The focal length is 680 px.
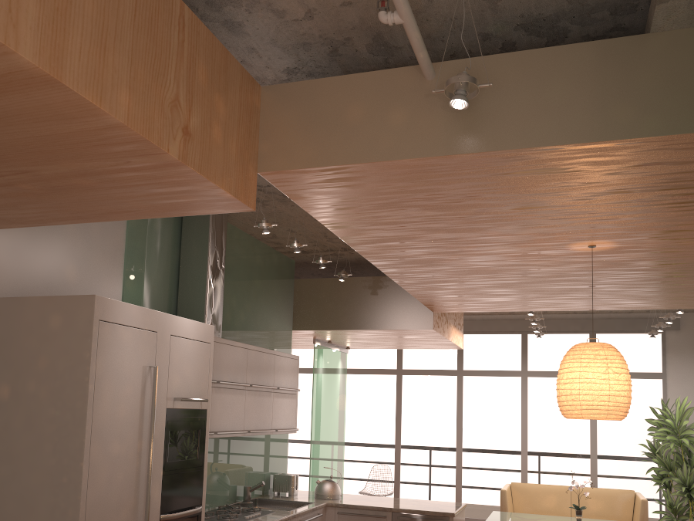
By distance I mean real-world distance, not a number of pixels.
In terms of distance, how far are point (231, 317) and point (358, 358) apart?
5884mm

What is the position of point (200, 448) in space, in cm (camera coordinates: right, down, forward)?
(-91, 115, 408)

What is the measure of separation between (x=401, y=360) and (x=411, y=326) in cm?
454

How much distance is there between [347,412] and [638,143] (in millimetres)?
9482

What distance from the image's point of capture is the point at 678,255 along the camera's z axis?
432 cm

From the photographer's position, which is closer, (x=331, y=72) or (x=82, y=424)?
(x=82, y=424)

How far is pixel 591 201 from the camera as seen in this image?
333 centimetres

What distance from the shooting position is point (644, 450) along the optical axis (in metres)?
10.1

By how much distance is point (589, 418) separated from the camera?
12.5ft

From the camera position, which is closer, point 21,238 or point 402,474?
point 21,238

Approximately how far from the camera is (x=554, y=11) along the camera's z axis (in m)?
2.91

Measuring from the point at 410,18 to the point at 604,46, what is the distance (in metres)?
0.79

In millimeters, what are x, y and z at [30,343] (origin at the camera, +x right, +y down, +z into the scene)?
(-1570, 406, 3306)

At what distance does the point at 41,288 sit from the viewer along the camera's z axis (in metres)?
3.89

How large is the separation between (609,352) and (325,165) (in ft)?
6.71

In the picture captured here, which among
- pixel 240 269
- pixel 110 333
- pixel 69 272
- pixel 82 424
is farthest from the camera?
pixel 240 269

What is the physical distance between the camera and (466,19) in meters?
2.98

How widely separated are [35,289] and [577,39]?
3.08 m

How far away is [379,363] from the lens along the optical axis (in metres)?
11.6

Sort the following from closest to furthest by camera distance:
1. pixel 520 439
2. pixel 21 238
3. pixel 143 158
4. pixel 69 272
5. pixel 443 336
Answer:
pixel 143 158 → pixel 21 238 → pixel 69 272 → pixel 443 336 → pixel 520 439

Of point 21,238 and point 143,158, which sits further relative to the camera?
point 21,238

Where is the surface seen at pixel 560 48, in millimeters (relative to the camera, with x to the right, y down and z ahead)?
(822, -811, 2758)

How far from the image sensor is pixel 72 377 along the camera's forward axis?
319cm
